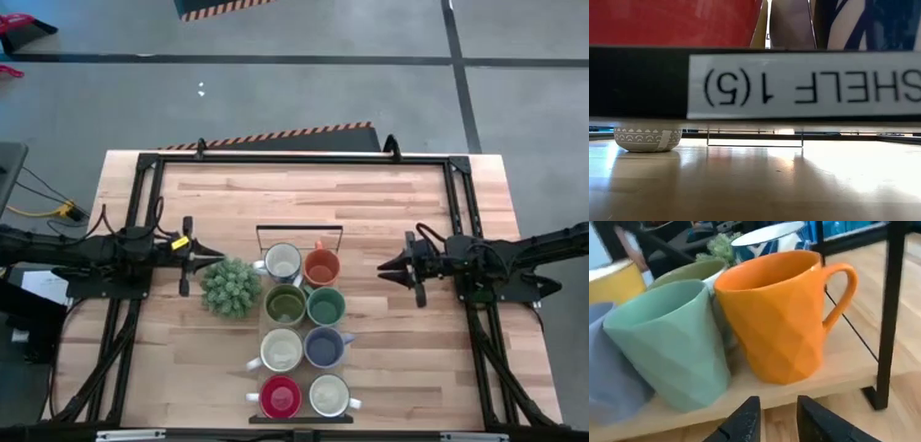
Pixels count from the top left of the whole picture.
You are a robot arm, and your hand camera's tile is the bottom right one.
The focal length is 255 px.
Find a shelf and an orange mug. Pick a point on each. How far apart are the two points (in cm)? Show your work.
Shelf: at (837, 366), depth ~ 23.7 cm
Orange mug: at (781, 311), depth ~ 18.4 cm
Offset across the image ~ 7.1 cm
Depth offset = 23.7 - 18.4 = 5.3 cm
Total distance = sqrt(offset across the image**2 + depth offset**2) = sqrt(7.1**2 + 5.3**2) = 8.9 cm
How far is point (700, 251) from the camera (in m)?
0.965
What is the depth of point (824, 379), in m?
0.228
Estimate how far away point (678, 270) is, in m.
0.327
